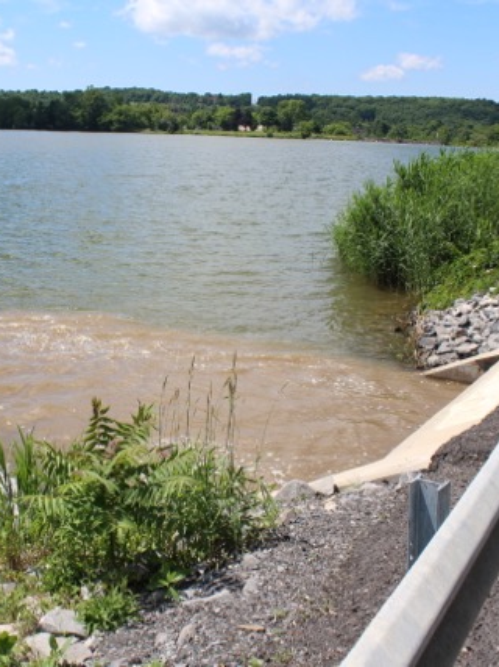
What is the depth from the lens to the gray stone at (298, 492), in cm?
668.0
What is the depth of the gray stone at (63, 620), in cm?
457.0
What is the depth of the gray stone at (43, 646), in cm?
433.2
